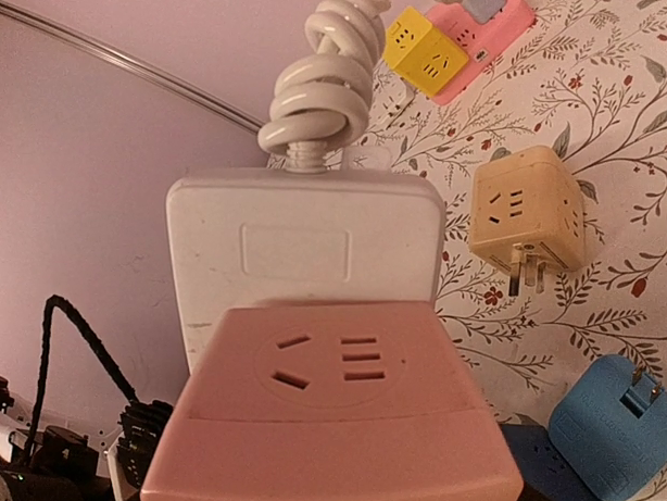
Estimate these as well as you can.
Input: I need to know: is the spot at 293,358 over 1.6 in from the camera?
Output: yes
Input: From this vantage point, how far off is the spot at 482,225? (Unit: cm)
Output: I'd estimate 19.5 cm.
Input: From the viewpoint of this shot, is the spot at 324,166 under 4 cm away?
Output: no
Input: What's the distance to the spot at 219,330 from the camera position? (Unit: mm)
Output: 84 mm or so.
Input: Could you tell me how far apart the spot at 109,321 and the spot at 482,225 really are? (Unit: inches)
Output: About 30.6 in apart.
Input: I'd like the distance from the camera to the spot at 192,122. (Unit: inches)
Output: It's about 34.4 in away.
